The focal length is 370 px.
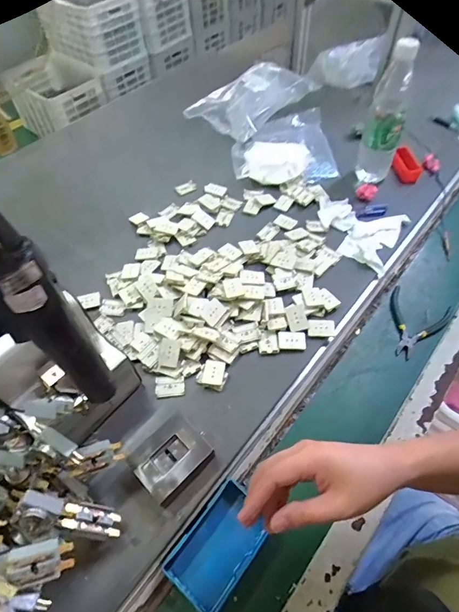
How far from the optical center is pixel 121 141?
0.842 m

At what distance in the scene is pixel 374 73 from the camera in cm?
80.1

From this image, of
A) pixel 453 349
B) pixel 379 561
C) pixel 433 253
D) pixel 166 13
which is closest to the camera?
pixel 379 561

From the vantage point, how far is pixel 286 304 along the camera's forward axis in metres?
0.543

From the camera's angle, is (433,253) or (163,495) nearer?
(163,495)

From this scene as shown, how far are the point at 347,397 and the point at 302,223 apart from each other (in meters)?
0.302

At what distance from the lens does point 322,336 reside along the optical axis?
0.526 m

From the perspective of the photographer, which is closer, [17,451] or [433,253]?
[17,451]

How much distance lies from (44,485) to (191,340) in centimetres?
23.1

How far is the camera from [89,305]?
1.849 ft

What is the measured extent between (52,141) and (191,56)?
1.519 meters

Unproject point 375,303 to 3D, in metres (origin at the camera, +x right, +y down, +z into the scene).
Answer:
(0.244, -0.004, 0.618)

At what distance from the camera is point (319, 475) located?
314mm

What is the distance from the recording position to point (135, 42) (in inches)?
73.32

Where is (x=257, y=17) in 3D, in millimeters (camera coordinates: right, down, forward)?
(161, -1646, 2110)

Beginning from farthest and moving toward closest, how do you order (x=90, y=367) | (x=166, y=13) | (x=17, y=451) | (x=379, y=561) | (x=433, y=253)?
(x=166, y=13)
(x=433, y=253)
(x=379, y=561)
(x=17, y=451)
(x=90, y=367)

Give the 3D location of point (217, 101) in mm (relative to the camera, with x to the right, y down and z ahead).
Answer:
(-27, -441, 800)

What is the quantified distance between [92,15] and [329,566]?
218.2 centimetres

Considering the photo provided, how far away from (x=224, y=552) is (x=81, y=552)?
14.8cm

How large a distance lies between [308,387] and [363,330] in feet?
0.448

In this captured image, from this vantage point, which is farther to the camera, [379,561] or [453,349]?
[453,349]

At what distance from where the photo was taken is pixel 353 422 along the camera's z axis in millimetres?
498

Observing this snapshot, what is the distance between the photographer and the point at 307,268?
57.7 cm
